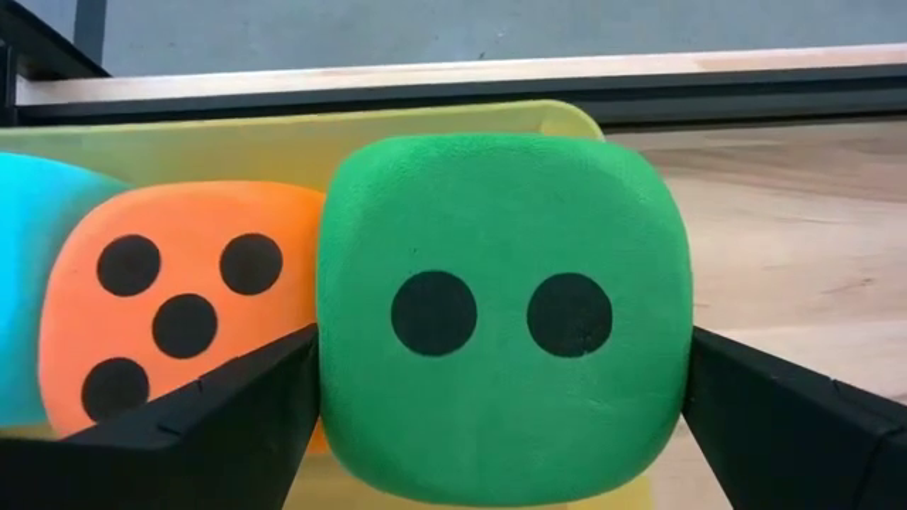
Q: In this shot, which object is farther from the gripper's fingertips, the teal die at x=34, y=269 or the green die at x=505, y=319?
A: The teal die.
Q: Which horizontal side of the robot's hand does the orange die at x=179, y=319 occupy in the photo?
A: Left.
